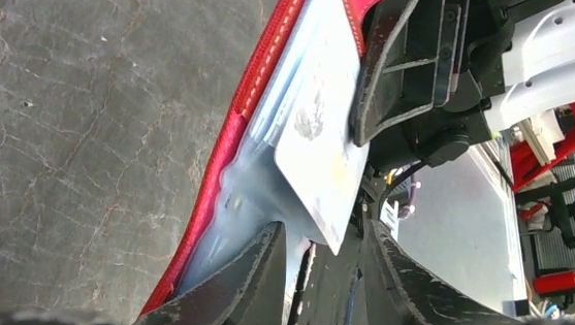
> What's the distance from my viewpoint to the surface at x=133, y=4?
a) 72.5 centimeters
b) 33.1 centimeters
b
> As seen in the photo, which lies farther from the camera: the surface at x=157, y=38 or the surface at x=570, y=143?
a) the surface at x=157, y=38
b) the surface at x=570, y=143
b
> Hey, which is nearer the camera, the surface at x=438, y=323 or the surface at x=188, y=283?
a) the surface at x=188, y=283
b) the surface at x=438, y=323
b
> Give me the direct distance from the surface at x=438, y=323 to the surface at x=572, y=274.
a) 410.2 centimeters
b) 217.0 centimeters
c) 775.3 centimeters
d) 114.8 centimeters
a
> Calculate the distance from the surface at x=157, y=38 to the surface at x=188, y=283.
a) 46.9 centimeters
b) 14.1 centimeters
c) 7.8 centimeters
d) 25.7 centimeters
d
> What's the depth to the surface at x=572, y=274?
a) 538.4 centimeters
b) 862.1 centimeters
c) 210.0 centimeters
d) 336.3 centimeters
d
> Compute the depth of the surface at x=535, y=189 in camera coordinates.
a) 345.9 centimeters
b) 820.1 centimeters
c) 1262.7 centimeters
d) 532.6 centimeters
a
